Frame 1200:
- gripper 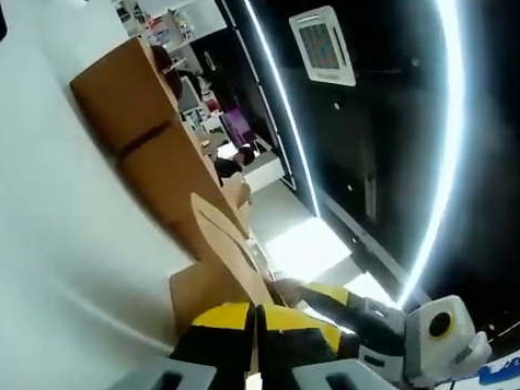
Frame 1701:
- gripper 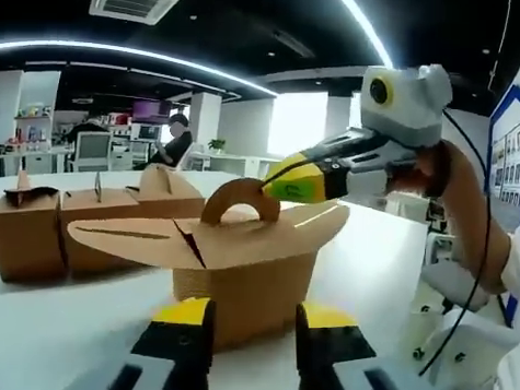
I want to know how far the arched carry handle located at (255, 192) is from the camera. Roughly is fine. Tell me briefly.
0.2 m or so.

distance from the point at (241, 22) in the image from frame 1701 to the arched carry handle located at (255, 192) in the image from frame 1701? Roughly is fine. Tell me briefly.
Around 3.4 m.

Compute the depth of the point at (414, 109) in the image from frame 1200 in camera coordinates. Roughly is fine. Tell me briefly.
Roughly 1.8 m from the viewpoint.

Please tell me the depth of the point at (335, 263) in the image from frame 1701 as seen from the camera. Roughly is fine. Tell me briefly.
About 0.3 m.

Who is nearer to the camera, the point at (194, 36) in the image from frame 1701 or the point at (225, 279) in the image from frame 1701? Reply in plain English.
Going with the point at (225, 279) in the image from frame 1701.

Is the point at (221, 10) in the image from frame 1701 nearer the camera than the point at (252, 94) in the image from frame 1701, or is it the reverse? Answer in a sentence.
It looks like the point at (221, 10) in the image from frame 1701 is nearer.

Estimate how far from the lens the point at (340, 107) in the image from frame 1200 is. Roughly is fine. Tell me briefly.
Depth: 2.9 m.

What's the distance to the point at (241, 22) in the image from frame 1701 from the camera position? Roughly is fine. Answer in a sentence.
It's 2.5 m away.

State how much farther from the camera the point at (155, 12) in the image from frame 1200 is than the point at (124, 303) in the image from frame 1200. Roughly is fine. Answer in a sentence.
The point at (155, 12) in the image from frame 1200 is farther by 2.3 m.

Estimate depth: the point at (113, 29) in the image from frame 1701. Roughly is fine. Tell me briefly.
2.3 m, roughly.

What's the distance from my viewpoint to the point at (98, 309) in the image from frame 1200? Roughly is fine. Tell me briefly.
About 0.1 m.

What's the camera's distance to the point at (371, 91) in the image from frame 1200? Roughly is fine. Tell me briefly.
2.2 m from the camera.

